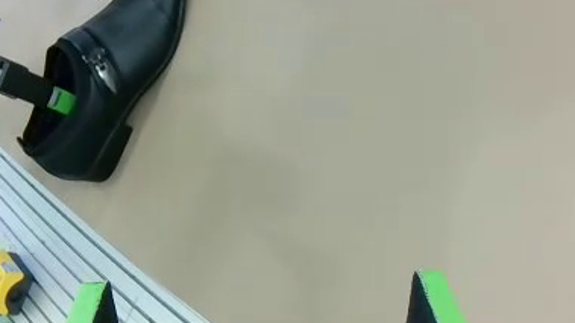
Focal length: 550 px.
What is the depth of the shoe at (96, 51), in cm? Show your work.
Real size ≈ 10.3 cm
Edges: (65, 35), (153, 81)
Apparent size = sqrt((153 - 65)^2 + (81 - 35)^2) = 99 px
Depth = focal length * real size / apparent size = 550 * 10.3 / 99 = 57.2 cm
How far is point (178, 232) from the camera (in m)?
0.51
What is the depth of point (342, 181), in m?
0.43
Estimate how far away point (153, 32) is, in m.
0.55
